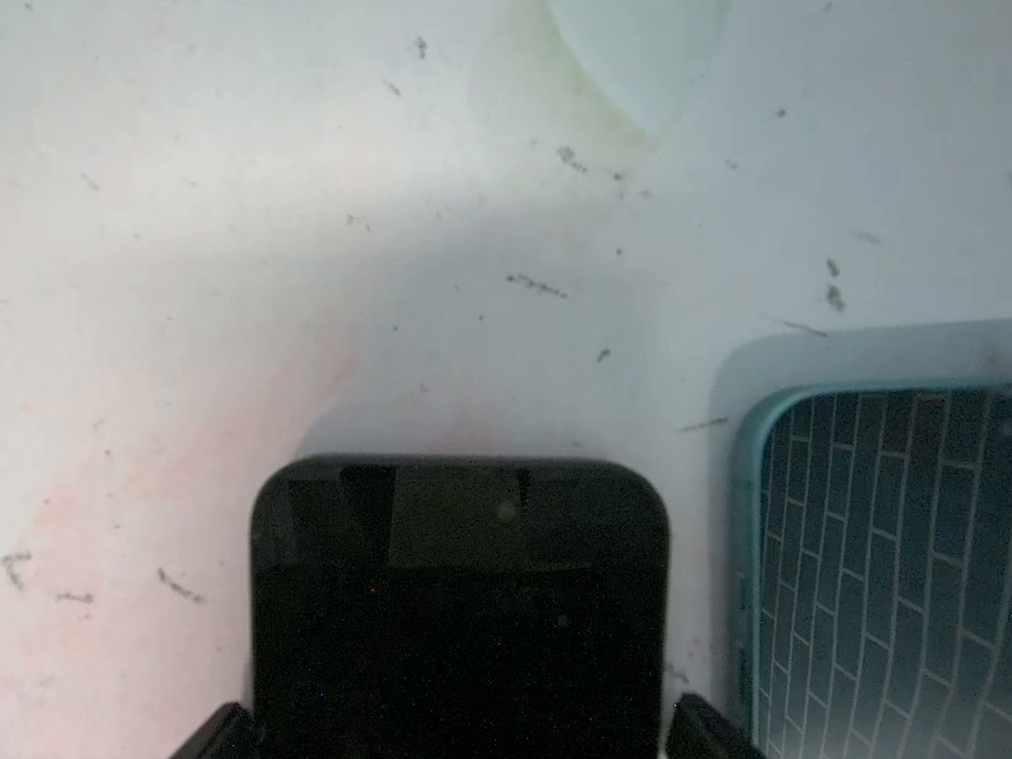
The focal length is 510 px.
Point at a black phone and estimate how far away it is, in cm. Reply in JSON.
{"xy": [459, 588], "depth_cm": 8.7}
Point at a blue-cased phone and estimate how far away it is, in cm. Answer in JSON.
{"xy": [939, 588], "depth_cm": 9.0}
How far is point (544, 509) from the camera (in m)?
0.087
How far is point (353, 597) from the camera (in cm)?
8.7
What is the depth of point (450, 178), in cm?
9.3
